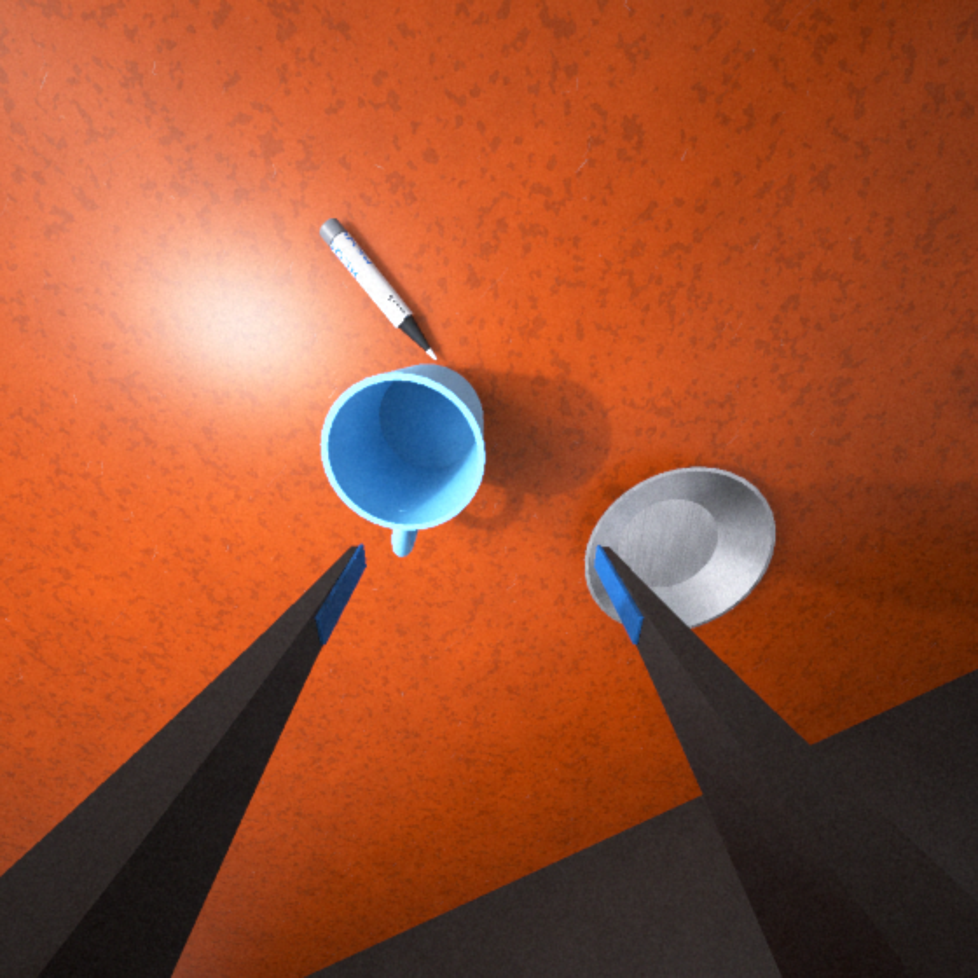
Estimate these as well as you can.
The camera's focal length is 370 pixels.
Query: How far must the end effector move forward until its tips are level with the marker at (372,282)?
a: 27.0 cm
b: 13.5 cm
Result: b
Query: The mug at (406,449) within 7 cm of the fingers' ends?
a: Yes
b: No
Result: b
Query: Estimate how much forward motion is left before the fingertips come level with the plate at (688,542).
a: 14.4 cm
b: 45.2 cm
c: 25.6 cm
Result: a
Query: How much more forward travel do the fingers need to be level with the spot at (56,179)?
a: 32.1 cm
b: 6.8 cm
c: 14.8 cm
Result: c
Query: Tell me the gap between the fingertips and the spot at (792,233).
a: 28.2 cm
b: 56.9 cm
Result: a
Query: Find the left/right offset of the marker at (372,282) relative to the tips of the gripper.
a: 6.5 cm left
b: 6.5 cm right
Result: a
